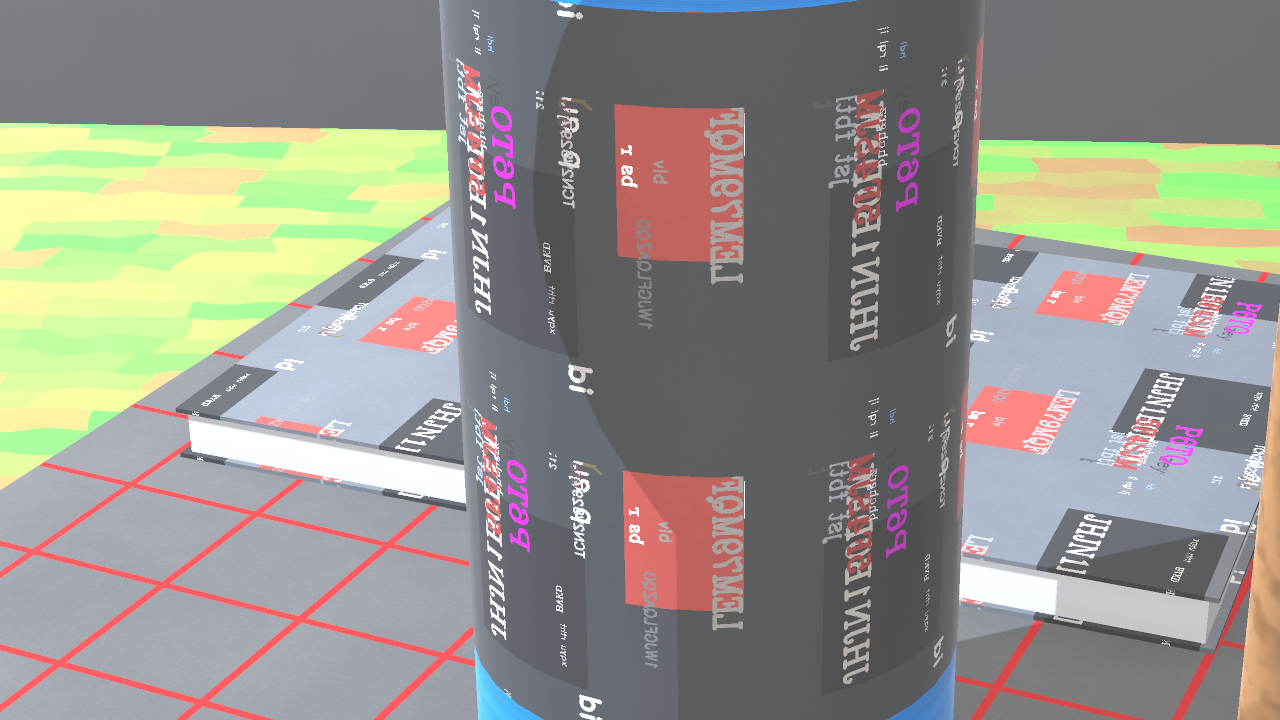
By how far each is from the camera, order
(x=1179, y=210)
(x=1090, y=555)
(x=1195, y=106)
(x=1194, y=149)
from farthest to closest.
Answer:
(x=1195, y=106) > (x=1194, y=149) > (x=1179, y=210) > (x=1090, y=555)

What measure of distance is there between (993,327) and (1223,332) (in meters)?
0.05

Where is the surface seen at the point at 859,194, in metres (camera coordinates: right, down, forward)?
(0.029, -0.022, 0.313)

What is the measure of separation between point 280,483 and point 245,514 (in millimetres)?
15

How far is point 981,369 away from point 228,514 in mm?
166

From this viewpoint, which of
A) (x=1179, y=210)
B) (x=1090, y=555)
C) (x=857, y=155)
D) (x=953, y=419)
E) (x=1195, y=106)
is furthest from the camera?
(x=1195, y=106)

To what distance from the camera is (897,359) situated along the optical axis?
32.8 cm

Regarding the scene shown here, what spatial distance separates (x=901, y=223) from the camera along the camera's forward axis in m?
0.32

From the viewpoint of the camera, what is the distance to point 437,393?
0.52m

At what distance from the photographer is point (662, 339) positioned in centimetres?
31.8

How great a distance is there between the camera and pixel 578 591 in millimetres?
339

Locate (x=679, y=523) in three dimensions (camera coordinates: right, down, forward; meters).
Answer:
(0.005, 0.022, 0.329)

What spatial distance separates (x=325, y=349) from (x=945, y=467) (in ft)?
0.76

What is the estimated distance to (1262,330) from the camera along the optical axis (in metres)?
0.55

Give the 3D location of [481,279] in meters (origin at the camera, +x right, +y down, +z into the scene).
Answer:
(-0.022, -0.011, 0.334)

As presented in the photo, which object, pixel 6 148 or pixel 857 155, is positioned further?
pixel 6 148

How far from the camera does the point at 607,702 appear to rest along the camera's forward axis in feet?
1.13

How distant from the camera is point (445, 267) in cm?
58.8

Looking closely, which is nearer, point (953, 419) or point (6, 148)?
point (953, 419)

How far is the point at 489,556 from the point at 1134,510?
0.542 ft

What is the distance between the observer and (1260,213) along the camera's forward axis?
646mm

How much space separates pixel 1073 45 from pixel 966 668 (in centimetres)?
49.2
